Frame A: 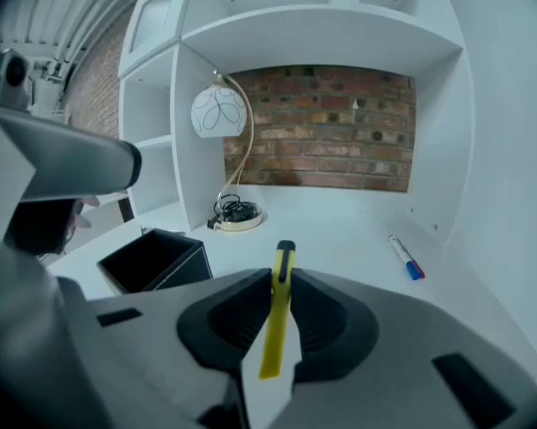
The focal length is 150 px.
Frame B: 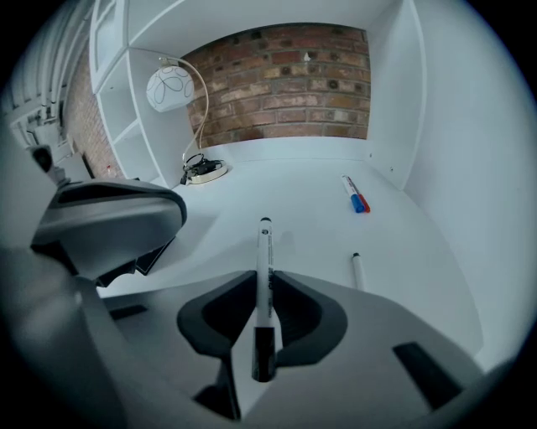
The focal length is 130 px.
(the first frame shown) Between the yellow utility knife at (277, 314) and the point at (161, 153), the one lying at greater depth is the point at (161, 153).
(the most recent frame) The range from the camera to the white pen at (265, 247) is 5.0 inches.
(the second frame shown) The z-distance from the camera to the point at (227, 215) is 9.0 inches.
